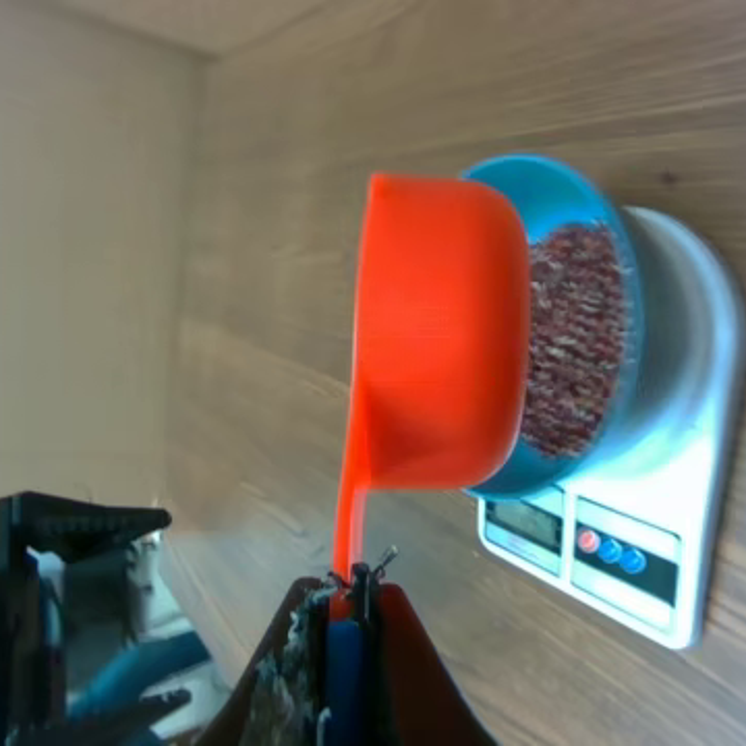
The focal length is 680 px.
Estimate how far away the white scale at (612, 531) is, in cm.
37.3
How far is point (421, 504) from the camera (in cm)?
53.1
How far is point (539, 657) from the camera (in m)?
0.427
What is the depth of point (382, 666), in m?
0.069
